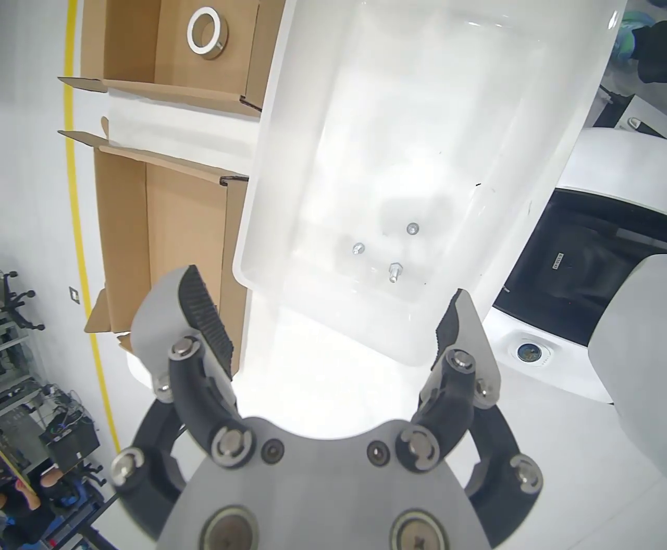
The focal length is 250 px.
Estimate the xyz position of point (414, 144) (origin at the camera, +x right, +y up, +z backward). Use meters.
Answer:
(0.089, 0.132, -0.241)

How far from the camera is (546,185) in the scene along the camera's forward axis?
21.5 centimetres

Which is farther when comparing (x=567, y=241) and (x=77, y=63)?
(x=77, y=63)

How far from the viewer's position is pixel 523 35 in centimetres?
18.6

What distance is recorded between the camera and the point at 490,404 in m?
0.08

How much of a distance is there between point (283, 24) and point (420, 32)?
131mm

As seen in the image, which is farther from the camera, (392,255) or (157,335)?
(392,255)

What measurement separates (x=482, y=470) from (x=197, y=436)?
79mm

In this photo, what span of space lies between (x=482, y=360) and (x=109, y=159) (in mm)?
473

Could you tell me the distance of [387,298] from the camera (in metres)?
0.30

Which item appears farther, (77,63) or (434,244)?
(77,63)

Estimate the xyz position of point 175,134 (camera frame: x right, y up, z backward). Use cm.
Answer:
(-20.7, 19.9, -33.3)

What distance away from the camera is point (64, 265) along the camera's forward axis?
1810 mm

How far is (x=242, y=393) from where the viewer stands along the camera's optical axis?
445mm

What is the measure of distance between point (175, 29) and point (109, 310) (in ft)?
1.42

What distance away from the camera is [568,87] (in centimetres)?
18.7

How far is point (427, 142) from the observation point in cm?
23.7

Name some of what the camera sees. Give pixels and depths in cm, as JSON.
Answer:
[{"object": "plastic bin", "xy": [259, 155], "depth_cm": 20.3}]
